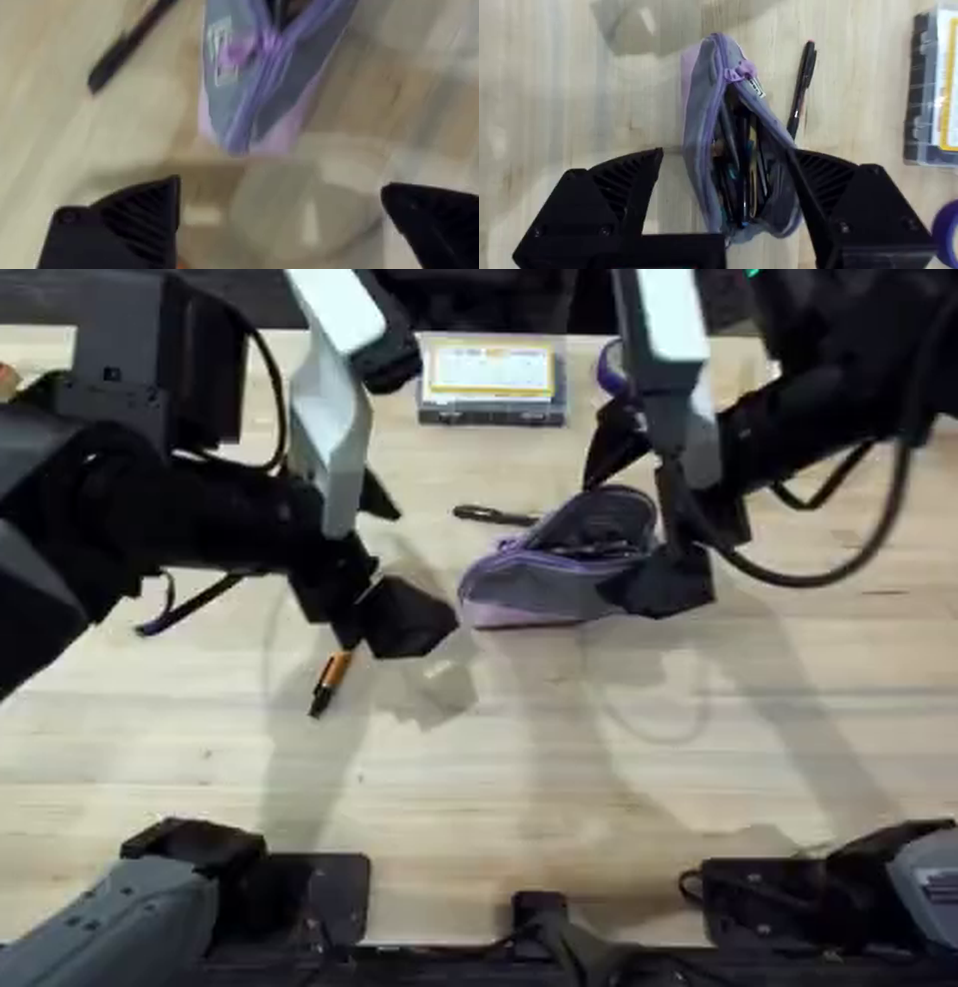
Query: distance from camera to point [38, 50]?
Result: approximately 35 centimetres
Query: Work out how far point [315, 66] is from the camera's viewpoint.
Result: approximately 32 centimetres
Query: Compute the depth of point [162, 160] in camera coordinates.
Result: approximately 34 centimetres
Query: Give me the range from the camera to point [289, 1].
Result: approximately 34 centimetres
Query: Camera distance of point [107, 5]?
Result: approximately 36 centimetres
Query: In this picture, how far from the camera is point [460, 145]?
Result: approximately 37 centimetres
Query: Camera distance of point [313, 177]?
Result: approximately 35 centimetres
